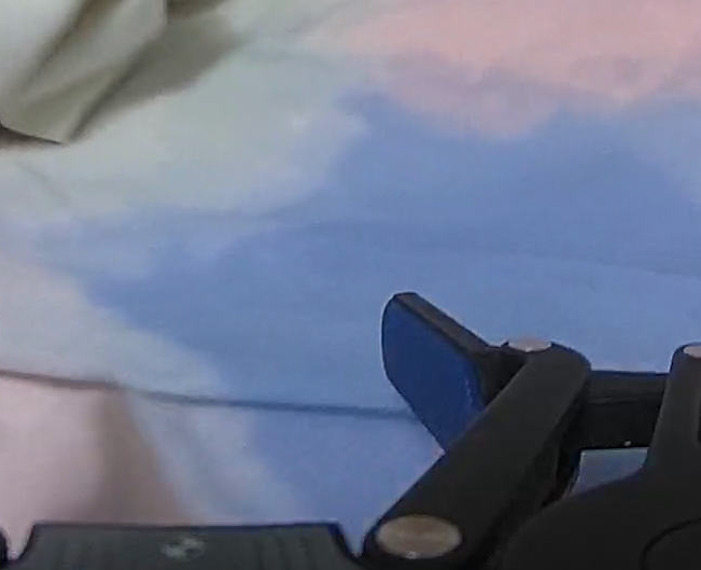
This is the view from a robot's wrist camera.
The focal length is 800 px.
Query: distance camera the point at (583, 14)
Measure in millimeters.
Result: It's roughly 255 mm from the lens.
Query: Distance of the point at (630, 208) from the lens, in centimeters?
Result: I'd say 20.1 cm.
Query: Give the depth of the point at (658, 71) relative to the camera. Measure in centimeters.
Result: Close to 22.9 cm.
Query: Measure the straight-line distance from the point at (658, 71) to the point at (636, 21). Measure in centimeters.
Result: My estimate is 2.7 cm.
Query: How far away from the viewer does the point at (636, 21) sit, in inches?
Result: Depth: 9.7 in.
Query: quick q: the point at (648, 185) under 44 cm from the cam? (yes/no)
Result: Yes
